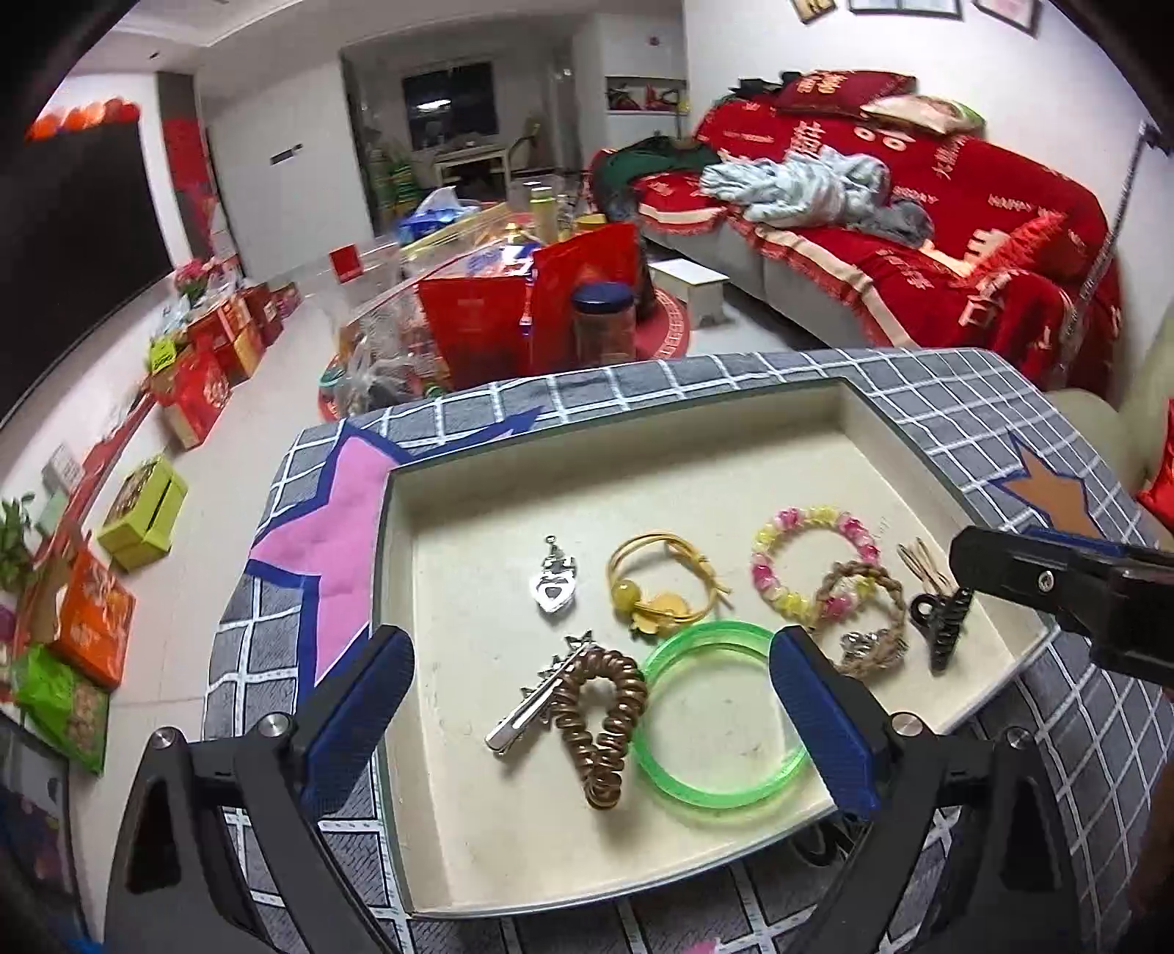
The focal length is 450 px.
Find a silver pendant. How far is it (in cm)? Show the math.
Position in the image: (555, 584)
Edge pixels: (550, 618), (556, 538)
Span in the image = √((556 − 550)² + (618 − 538)²) = 80 px
Real span ≈ 3.8 cm
Distance from the camera = focal length × real span / span in the image = 450 × 3.8 / 80 = 21.4 cm
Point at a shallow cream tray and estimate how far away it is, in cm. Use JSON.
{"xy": [661, 470], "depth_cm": 25.6}
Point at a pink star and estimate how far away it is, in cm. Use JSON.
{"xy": [331, 558], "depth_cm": 22.9}
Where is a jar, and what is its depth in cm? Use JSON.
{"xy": [602, 323], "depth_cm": 60.5}
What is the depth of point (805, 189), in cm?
102.8
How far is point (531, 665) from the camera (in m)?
0.182
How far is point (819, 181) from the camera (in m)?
1.008
